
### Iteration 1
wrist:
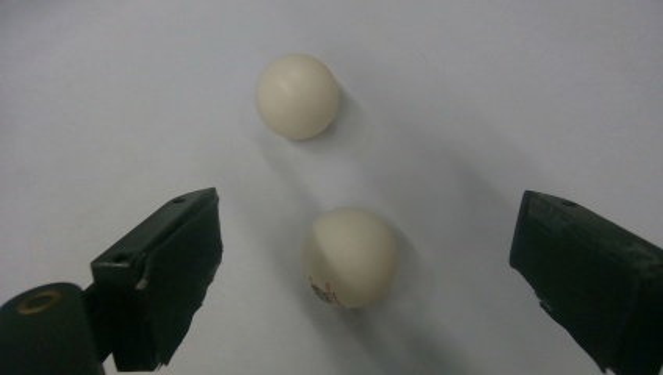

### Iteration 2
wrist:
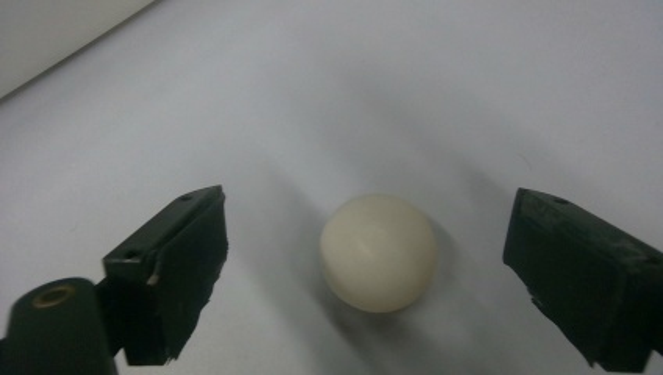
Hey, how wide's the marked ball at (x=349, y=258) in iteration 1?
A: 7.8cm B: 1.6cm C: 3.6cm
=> C: 3.6cm
